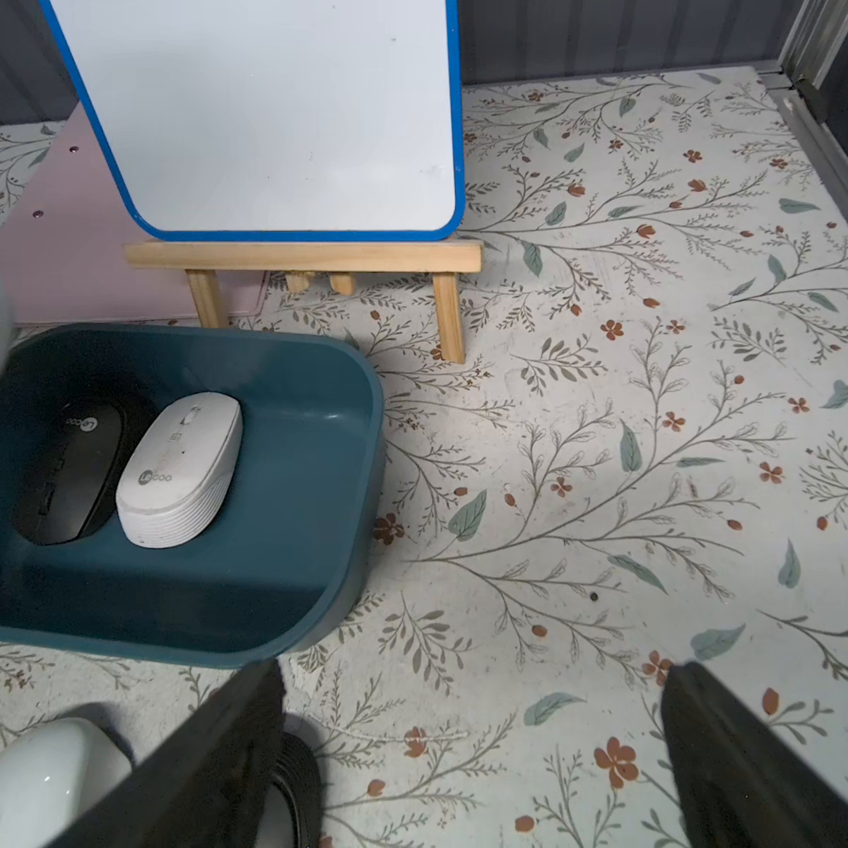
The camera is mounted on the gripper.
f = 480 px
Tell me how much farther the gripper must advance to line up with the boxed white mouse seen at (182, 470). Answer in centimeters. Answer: About 17.3 centimeters, forward only.
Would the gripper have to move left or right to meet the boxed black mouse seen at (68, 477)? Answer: Confirmed: left.
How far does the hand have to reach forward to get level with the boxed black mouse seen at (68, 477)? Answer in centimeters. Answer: The boxed black mouse seen at (68, 477) is 17.4 centimeters ahead.
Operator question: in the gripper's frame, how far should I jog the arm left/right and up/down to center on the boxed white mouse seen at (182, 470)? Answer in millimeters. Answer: The sideways and vertical offset from the gripper's axis to the boxed white mouse seen at (182, 470) is 175 millimeters to the left and 64 millimeters down.
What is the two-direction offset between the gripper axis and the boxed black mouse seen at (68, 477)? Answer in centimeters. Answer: Aligning the claw with the boxed black mouse seen at (68, 477) in gripper coordinates takes 24.6 centimeters to the left and 7.0 centimeters down.
